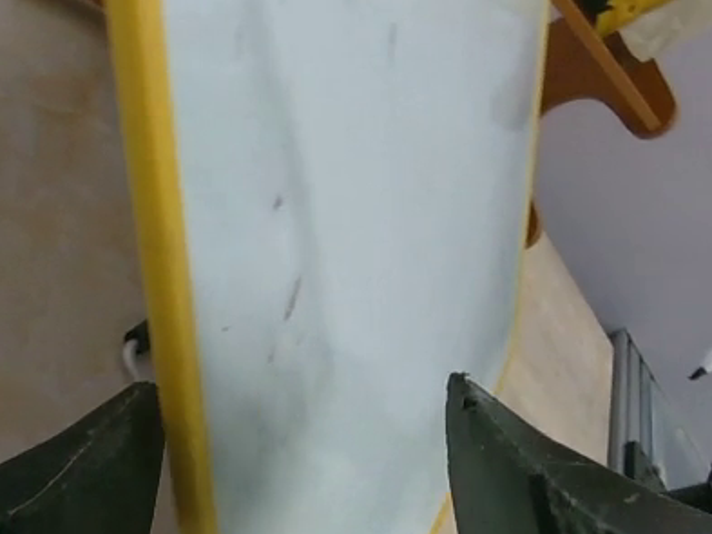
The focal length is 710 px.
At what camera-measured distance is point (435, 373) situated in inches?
11.23

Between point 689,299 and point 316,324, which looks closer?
point 316,324

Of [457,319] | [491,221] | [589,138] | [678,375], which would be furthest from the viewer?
[678,375]

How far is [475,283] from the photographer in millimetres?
333

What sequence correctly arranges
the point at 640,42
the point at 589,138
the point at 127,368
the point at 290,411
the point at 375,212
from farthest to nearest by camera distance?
the point at 589,138
the point at 640,42
the point at 127,368
the point at 375,212
the point at 290,411

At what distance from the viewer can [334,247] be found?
0.552 ft

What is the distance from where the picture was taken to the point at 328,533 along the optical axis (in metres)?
0.19

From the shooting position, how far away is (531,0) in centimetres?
35.9

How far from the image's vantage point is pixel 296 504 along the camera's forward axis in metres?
0.17

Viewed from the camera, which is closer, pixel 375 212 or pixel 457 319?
pixel 375 212

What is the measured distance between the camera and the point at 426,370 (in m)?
0.27

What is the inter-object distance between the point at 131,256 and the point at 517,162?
21.3 cm

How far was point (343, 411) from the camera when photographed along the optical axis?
0.626ft

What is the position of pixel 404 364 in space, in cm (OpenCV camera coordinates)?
(1.6, 3.3, 24.1)

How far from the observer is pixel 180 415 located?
0.12 m

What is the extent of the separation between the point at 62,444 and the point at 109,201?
207 millimetres

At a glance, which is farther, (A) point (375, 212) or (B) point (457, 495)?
(A) point (375, 212)

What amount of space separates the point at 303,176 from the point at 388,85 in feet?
0.17

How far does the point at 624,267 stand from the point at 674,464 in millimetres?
231

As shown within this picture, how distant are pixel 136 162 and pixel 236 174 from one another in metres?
0.02

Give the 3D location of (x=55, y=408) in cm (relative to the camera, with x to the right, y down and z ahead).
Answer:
(-10.2, 4.8, 22.9)

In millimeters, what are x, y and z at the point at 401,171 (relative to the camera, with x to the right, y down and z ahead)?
(13, -27, 207)

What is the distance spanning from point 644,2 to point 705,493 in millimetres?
392
